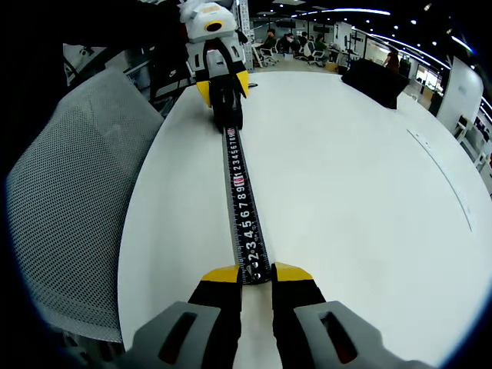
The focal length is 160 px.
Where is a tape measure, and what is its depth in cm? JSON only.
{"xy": [251, 257], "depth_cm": 12.1}
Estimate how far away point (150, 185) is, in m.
0.197
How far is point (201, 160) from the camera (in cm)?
21.6
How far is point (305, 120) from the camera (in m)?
0.260
